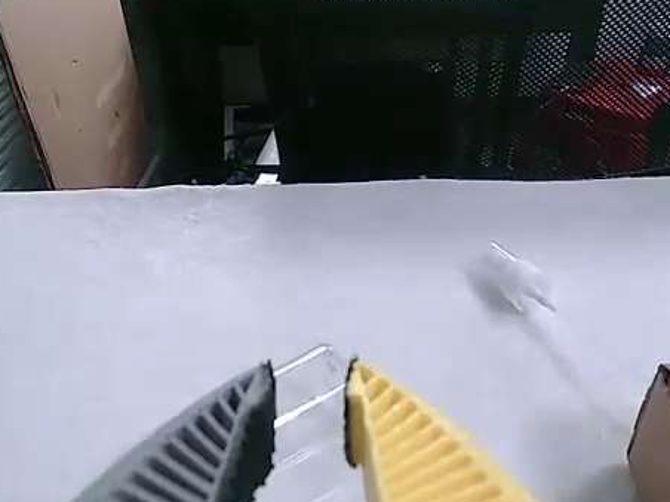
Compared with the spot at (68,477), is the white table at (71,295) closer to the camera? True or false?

false

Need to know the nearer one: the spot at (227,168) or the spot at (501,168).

spot at (501,168)

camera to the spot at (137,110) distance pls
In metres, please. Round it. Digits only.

1.27

